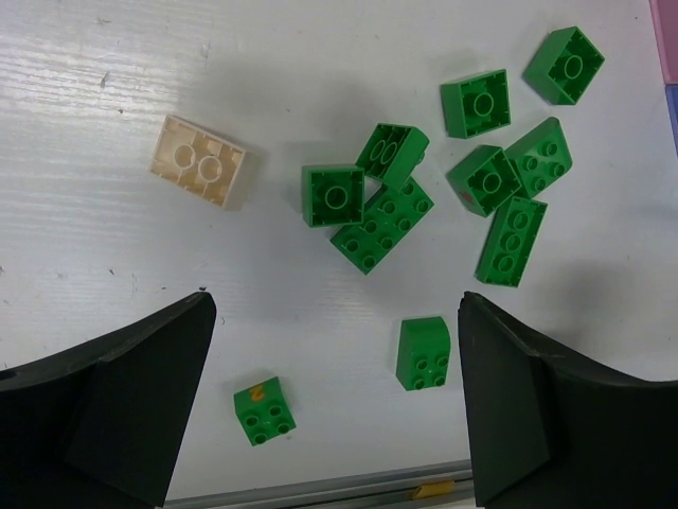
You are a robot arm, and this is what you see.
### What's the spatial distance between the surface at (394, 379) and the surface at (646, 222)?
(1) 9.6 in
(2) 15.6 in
1

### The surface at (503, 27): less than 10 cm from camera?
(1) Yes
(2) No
2

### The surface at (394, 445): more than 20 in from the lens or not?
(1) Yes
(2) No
2

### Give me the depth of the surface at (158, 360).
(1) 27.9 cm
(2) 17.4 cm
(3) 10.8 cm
3

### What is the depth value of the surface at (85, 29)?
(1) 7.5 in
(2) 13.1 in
1

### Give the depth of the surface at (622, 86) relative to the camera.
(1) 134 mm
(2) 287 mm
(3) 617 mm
2

